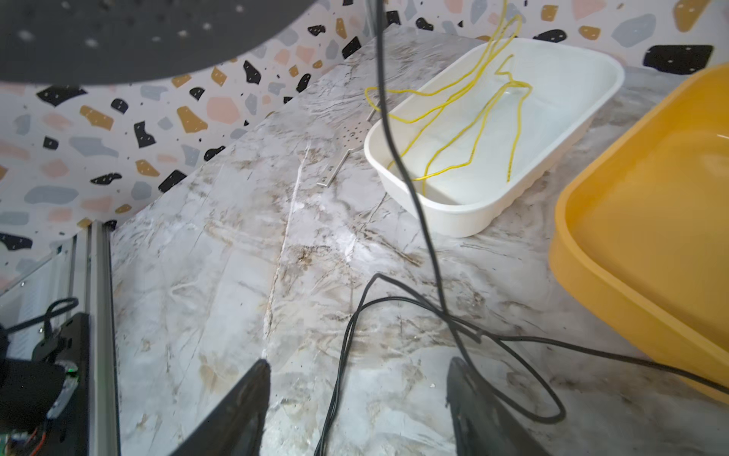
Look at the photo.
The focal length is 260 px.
1. To hide the part of the white tub at (x=575, y=78), which half of the photo should you cover, the left or right?
Right.
2. Which side of the frame, left or right, is free of the white tub at (x=575, y=78)?
Left.
3. Would taping a card over the left half of the image leave the yellow tub at (x=639, y=250) mostly uncovered?
Yes.
